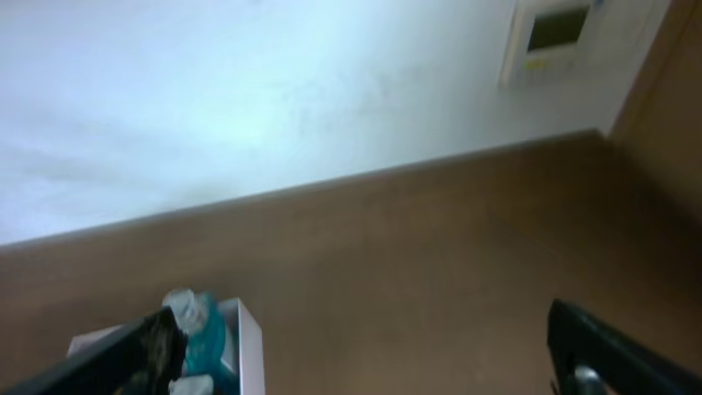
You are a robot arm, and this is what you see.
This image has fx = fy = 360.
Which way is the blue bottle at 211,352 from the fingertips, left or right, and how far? With respect to the gripper tips, the lateral displacement of the blue bottle at 211,352 is 13.4 centimetres to the left.
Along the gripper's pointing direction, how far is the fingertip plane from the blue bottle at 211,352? In the pointing direction, the distance still to close between the jaws and the blue bottle at 211,352 is 17.8 centimetres.
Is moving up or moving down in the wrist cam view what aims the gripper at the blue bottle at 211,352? To point straight at the blue bottle at 211,352, the robot's hand shifts in its camera picture down.
